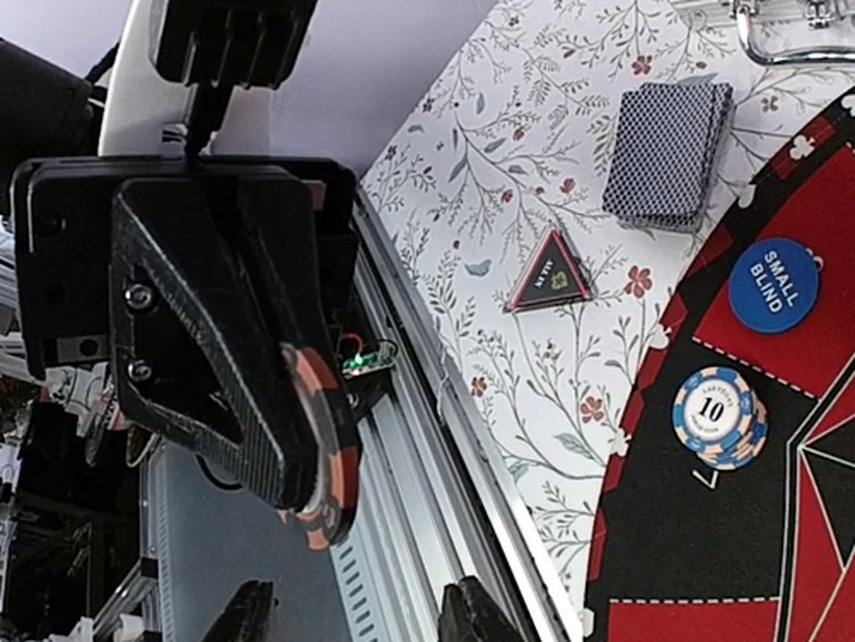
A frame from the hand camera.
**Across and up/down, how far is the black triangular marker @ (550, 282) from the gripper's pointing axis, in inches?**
5.0 inches right and 2.0 inches down.

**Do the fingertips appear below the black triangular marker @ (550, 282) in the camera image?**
Yes.

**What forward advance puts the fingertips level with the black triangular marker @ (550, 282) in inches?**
Roughly 10.4 inches.

